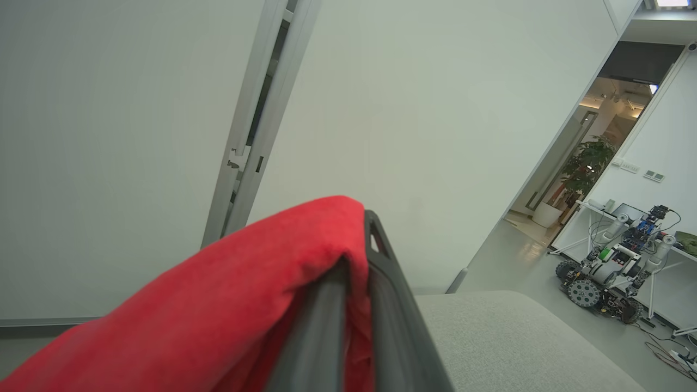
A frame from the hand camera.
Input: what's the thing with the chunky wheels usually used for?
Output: moving around and carrying equipment
Input: If you measured straight from pixel (570, 377) to the lit doorway at (599, 125) with a ruler, what would you get? A rough figure will do.
Output: Approximately 438 centimeters
Input: Which object, pixel (573, 63) or pixel (555, 212), has more distance to the camera?
Output: Pixel (555, 212)
Input: Pixel (570, 377) or the lit doorway at (599, 125), which one's closer?
Output: Pixel (570, 377)
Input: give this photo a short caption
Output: a dark gripper holds up a piece of cloth in a pale room, with a wheeled machine off to the right.
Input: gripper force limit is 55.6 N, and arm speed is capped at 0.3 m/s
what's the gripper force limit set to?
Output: 55.6 N
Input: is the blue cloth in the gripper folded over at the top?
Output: the cloth is red, not blue
